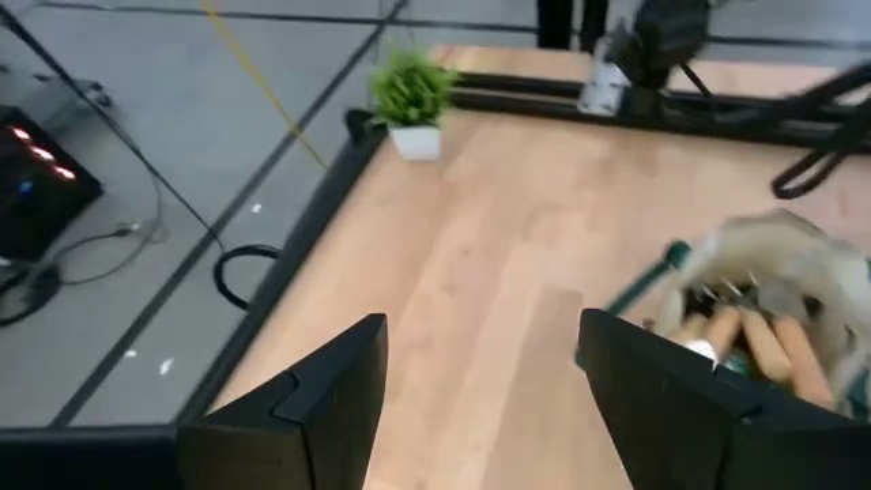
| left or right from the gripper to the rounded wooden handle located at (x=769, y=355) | right |
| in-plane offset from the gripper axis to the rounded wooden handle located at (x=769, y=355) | right 20.7 cm / down 10.9 cm |
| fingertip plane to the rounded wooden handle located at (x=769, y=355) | 15.0 cm |
